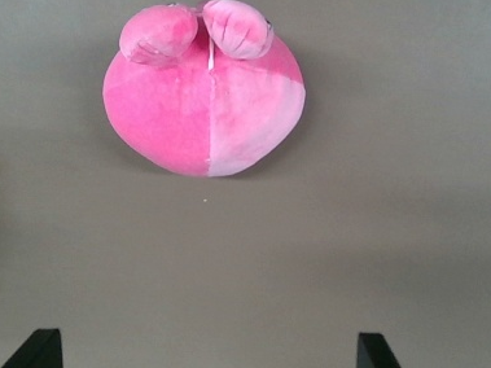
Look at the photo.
Input: How wide should I open the fingers to get around the toy (m)? Digits only.
Output: 0.184
Input: Depth estimate for the toy, please. I need it in m. Digits only.
Output: 0.409
